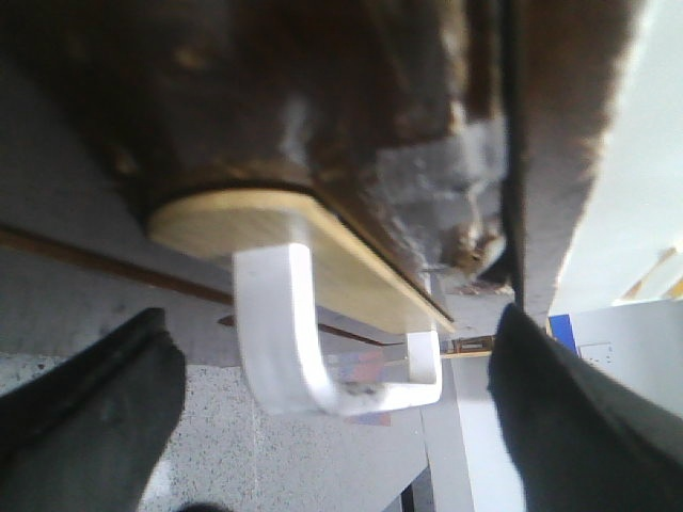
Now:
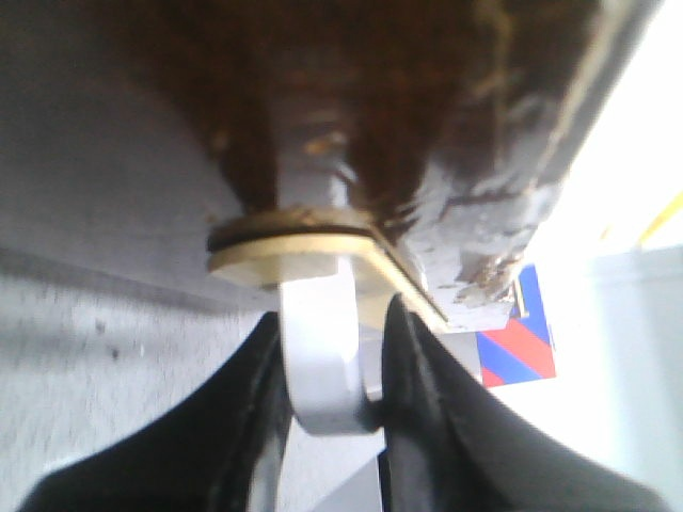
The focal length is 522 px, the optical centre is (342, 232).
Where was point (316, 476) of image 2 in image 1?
out of view
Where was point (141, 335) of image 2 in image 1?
hidden
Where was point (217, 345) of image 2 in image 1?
[235, 406]
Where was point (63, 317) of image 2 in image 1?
hidden
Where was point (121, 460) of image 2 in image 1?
on the gripper
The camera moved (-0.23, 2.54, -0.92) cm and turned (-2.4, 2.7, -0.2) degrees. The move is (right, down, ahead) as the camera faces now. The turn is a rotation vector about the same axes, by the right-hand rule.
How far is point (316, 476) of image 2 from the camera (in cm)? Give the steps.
Match in image 1: out of view, so can't triangulate
Estimated depth ≈ 52.2 cm
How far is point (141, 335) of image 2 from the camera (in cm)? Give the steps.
Match in image 1: hidden, so can't triangulate
Estimated depth ≈ 29.8 cm
